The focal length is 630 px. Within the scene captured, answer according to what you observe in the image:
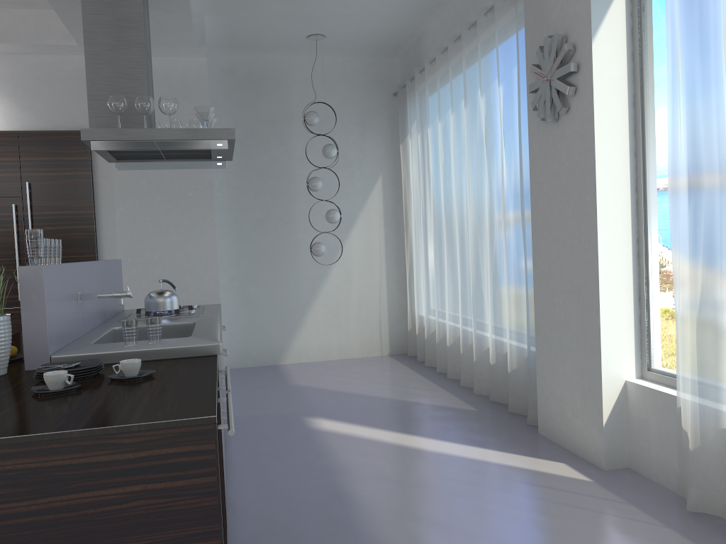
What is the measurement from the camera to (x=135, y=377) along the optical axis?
235 centimetres

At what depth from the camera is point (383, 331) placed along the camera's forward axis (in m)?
7.46

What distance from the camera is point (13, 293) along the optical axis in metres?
5.71

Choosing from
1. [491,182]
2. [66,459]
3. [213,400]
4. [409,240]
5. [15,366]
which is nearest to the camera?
[66,459]

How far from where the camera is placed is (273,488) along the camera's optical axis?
348cm

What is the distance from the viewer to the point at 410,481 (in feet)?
11.5

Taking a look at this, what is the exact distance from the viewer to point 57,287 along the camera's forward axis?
2910mm

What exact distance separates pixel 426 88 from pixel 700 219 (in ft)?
12.6

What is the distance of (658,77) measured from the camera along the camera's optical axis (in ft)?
10.9

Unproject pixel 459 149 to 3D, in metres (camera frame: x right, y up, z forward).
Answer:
(0.85, 1.08, 5.54)

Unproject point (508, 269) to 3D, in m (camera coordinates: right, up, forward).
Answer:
(1.08, 0.02, 4.67)

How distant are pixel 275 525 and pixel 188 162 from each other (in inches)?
114

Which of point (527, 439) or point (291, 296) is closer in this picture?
point (527, 439)

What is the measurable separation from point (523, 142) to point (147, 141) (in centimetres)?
248

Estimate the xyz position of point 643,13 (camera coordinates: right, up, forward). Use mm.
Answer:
(1517, 1402, 3402)

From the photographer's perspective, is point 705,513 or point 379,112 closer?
point 705,513

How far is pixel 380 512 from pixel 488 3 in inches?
154

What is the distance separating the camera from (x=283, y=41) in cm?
661

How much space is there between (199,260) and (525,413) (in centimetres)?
336

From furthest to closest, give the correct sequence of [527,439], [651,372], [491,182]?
[491,182] → [527,439] → [651,372]

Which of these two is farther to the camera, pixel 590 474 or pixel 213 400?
pixel 590 474

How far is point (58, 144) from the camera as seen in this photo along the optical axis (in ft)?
18.9

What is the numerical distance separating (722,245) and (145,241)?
16.1 feet
